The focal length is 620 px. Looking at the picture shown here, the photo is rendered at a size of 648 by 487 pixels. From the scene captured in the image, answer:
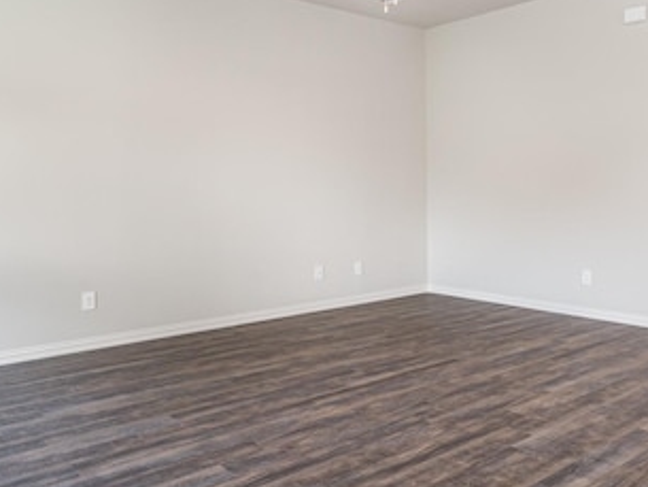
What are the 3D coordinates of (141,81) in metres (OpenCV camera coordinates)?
(-1.39, -1.26, 4.87)

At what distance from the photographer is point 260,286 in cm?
562

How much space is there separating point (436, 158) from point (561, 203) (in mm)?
1623

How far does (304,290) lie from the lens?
19.4 ft

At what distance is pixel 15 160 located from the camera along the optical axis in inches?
174

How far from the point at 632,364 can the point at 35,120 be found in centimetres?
434

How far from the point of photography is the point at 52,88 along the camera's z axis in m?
4.51

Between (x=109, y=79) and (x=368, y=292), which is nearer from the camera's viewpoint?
(x=109, y=79)

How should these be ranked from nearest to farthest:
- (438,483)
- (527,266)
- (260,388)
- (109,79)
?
(438,483)
(260,388)
(109,79)
(527,266)

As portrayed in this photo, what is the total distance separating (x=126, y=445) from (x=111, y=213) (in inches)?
88.2

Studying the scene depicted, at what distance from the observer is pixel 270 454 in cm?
283

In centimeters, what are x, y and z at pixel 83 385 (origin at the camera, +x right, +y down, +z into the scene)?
(-140, 83, 391)

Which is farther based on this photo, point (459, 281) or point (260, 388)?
point (459, 281)

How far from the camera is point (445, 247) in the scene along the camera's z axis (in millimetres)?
6661

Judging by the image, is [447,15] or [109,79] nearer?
[109,79]

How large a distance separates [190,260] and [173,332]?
1.92 feet

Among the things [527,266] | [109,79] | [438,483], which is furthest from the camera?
[527,266]

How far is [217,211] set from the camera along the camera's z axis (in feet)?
17.5

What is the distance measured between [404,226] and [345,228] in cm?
81

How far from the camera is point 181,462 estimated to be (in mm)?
2794

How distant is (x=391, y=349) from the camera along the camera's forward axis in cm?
448

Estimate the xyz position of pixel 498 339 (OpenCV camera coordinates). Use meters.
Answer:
(1.34, 0.72, 4.68)

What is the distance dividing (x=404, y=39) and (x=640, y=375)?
424 cm
